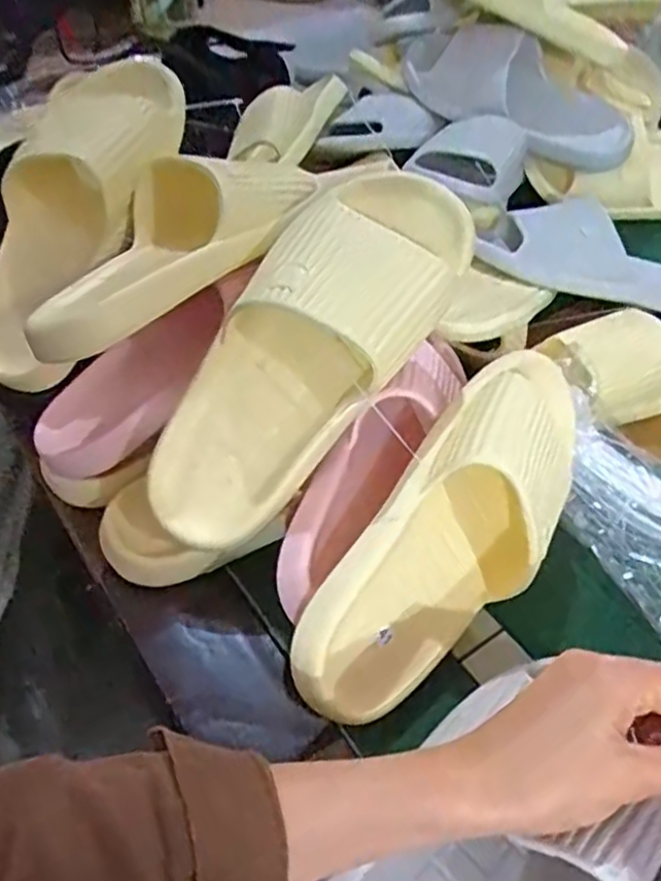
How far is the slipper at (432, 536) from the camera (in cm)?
41.1
